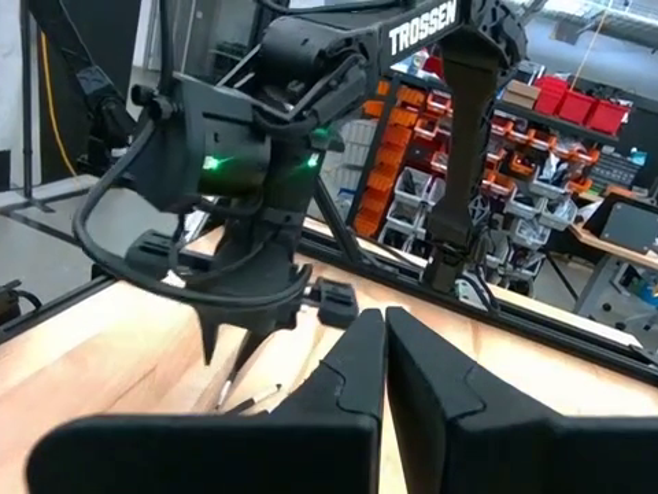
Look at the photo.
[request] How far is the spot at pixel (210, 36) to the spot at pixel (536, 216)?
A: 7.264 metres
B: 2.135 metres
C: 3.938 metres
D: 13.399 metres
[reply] C
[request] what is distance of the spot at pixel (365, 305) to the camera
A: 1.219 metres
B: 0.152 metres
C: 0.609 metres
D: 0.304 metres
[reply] C
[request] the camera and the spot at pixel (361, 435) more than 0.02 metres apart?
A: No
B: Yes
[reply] B
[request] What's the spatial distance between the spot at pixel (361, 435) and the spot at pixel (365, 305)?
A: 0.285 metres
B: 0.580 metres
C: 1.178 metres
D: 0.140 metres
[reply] B
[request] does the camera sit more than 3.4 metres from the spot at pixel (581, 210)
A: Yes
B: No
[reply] B
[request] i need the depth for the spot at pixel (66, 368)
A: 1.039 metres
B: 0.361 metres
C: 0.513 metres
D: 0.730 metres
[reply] B
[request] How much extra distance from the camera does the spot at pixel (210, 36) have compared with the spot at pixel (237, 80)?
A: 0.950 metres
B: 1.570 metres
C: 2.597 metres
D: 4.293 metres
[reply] D
